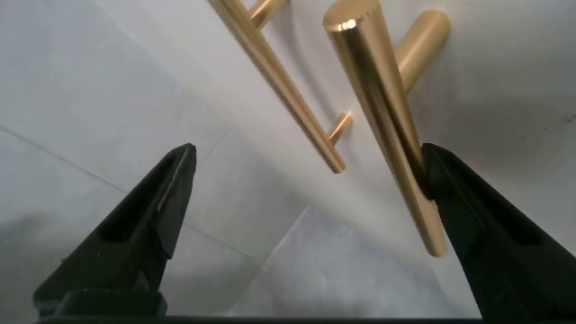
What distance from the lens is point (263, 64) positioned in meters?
0.12

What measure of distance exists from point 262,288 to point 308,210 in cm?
25.8

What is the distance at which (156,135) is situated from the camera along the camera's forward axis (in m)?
0.49

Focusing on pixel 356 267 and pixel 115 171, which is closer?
pixel 115 171

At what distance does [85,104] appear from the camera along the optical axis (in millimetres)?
417

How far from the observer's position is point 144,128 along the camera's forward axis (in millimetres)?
479

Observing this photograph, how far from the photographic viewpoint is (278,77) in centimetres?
12.2

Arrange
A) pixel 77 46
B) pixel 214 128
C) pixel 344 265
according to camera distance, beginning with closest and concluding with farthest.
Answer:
pixel 77 46 → pixel 214 128 → pixel 344 265

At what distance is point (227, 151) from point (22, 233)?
1.131 feet

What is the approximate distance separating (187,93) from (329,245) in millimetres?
538

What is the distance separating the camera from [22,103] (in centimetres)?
37.6

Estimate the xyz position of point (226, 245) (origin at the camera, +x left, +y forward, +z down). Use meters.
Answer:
(0.149, 0.739, 0.210)

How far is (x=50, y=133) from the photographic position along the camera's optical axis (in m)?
0.41

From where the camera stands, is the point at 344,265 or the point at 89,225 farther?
the point at 344,265

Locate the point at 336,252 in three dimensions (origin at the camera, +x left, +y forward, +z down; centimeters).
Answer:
(-13.3, 77.9, 24.0)

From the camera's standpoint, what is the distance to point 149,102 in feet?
1.53

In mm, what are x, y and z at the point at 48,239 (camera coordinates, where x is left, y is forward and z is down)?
(382, 472, 126)

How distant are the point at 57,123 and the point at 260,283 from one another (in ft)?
2.13

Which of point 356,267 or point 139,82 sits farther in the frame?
point 356,267

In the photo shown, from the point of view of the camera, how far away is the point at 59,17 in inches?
14.20

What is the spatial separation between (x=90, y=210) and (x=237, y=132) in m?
0.28

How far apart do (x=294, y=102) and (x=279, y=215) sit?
0.70 meters

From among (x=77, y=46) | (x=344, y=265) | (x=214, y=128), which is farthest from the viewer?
(x=344, y=265)
